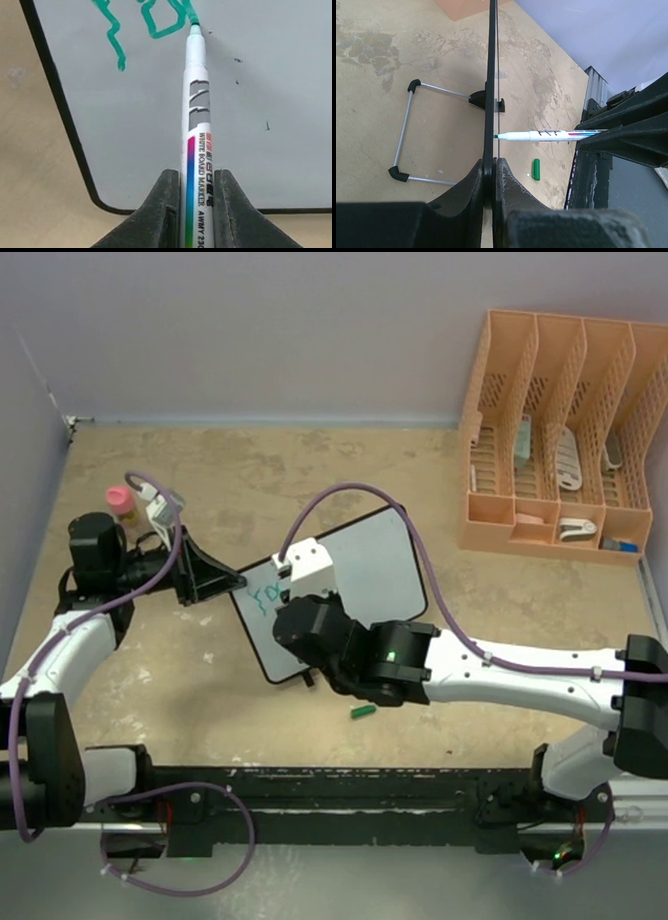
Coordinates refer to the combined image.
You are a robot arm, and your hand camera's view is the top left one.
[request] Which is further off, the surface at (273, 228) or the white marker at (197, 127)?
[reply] The white marker at (197, 127) is the more distant one.
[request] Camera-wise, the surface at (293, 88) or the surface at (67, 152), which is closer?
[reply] That's the surface at (293, 88).
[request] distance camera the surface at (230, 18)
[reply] 19.6 cm.
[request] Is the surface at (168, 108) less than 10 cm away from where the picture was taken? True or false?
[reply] false
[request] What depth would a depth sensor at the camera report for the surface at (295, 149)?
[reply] Maybe 25.4 cm.
